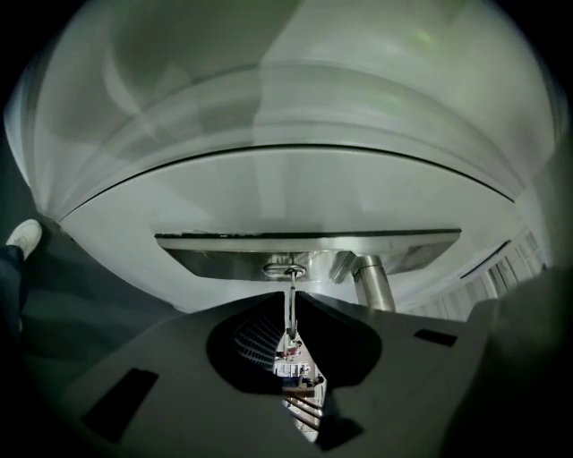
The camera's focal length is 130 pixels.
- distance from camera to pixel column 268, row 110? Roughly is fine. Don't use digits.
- forty millimetres
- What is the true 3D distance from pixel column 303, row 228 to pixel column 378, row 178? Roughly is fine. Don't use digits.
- fifty-six millimetres
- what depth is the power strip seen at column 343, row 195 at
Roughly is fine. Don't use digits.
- not visible
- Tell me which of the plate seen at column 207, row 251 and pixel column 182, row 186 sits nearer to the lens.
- pixel column 182, row 186
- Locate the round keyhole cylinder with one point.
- column 285, row 267
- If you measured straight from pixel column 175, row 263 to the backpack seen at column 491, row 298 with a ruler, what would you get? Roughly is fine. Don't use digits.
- no backpack visible
